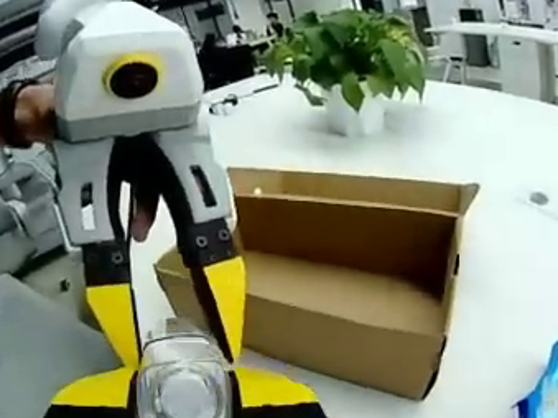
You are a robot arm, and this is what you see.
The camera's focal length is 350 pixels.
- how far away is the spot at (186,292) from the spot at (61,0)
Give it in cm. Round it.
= 29
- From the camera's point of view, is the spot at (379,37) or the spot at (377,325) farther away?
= spot at (379,37)
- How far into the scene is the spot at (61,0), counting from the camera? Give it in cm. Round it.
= 12
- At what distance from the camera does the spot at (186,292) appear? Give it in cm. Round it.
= 34
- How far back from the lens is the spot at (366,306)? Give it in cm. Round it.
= 36
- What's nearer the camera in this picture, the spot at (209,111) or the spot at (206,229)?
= spot at (206,229)
